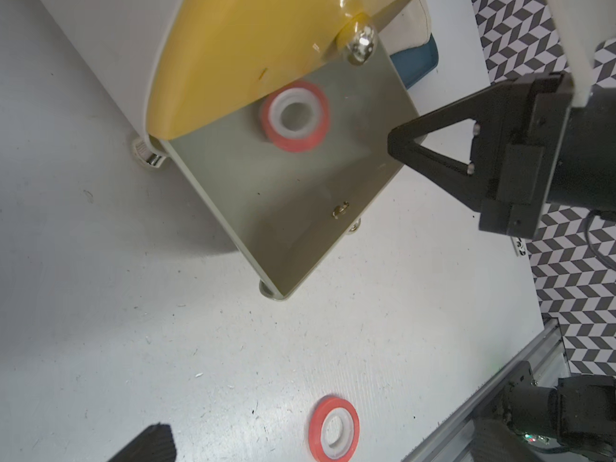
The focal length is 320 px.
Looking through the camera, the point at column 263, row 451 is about 24 cm away.
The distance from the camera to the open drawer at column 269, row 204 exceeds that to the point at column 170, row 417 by 6 cm.
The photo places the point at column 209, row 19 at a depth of 9 cm.
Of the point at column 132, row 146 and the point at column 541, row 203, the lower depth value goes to the point at column 541, row 203.
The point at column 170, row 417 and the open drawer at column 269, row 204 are 16 cm apart.
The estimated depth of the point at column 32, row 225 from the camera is 18 cm.
